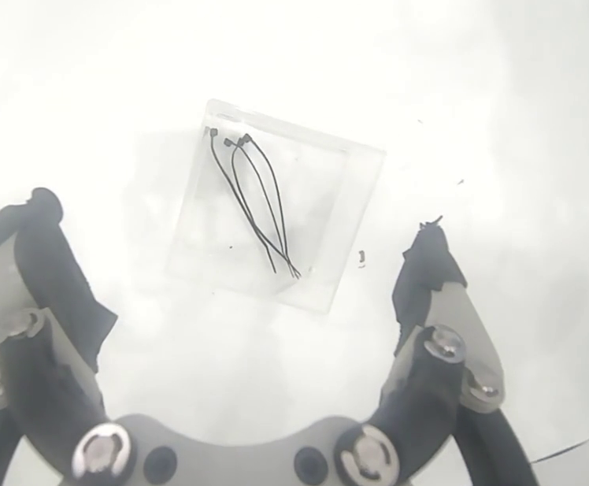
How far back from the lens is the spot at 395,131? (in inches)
around 8.7 in
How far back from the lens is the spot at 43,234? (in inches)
around 3.7 in
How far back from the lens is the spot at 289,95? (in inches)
around 7.9 in
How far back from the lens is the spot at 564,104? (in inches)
around 9.2 in
